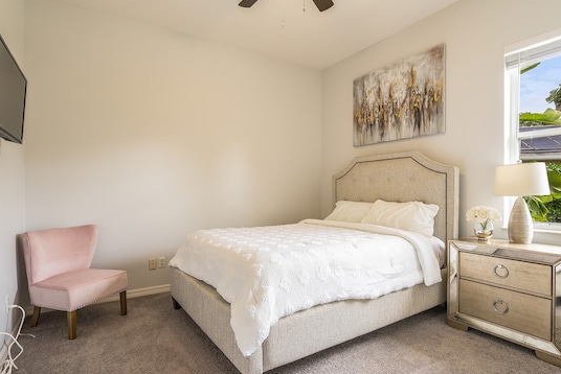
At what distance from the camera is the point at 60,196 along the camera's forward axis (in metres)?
2.64

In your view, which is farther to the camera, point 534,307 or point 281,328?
point 534,307

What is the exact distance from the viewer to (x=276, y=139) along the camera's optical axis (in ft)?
13.2

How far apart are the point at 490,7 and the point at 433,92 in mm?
764

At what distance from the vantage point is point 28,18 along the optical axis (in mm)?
2546

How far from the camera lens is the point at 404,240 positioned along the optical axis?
2.37 meters

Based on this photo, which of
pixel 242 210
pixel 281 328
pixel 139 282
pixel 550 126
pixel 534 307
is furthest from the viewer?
pixel 242 210

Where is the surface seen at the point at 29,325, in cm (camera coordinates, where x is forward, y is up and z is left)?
(228, -112, 203)

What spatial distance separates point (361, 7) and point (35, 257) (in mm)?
3597

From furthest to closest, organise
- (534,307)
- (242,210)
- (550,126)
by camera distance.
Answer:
(242,210) > (550,126) > (534,307)

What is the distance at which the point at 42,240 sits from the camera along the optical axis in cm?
229

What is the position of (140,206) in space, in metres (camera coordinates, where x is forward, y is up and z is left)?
(3.02, -0.21, 1.48)

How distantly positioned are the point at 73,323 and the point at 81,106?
1949 mm

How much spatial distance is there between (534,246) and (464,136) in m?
1.10

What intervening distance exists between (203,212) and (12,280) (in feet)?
5.75

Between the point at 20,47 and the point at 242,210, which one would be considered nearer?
the point at 20,47

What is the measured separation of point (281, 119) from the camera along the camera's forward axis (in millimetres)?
4063

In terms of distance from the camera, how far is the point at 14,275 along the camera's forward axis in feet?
7.17

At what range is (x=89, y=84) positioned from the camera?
9.17 ft

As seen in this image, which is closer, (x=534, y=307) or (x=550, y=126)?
(x=534, y=307)

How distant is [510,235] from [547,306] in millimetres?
527

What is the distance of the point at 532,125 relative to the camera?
8.09 feet

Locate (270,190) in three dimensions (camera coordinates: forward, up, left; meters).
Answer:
(3.94, -0.05, 0.14)
